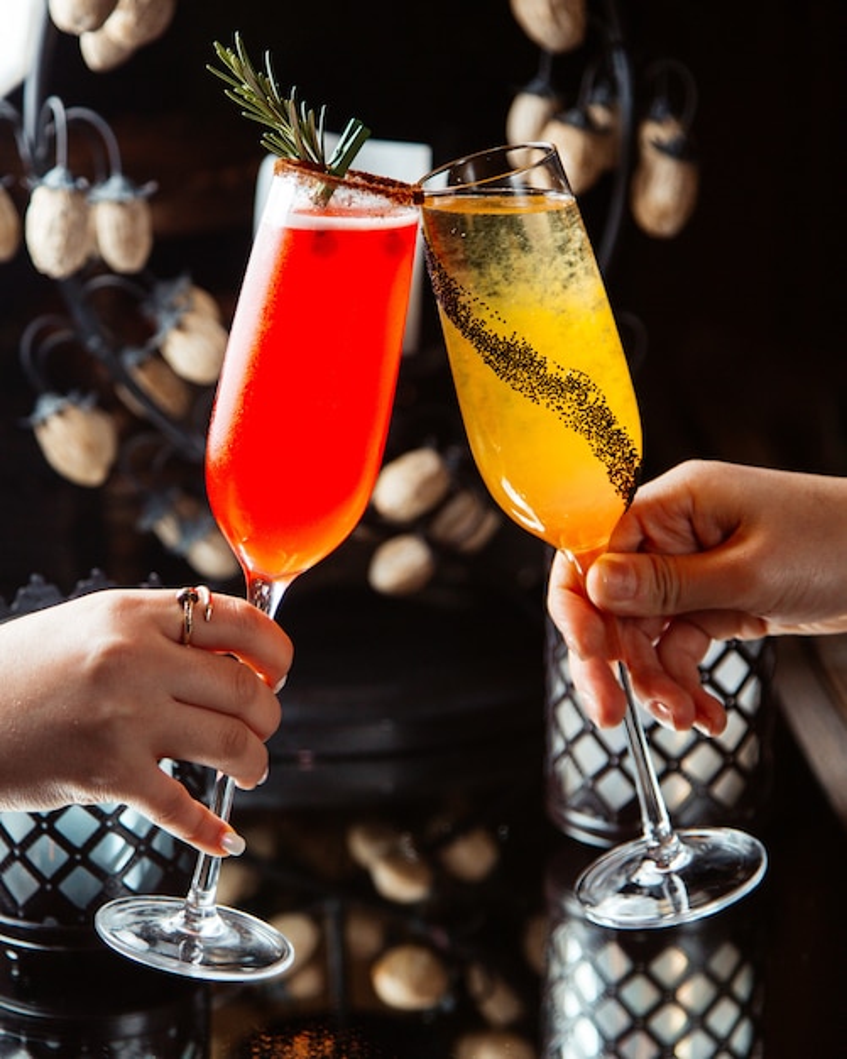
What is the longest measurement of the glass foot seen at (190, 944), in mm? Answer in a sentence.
A ruler laid along the glass foot seen at (190, 944) would read about 57 millimetres.

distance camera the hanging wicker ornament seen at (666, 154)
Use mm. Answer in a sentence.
Measured from the camera, the hanging wicker ornament seen at (666, 154) is 846 millimetres away.

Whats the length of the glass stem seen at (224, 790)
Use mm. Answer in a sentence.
The longest side of the glass stem seen at (224, 790) is approximately 103 millimetres.

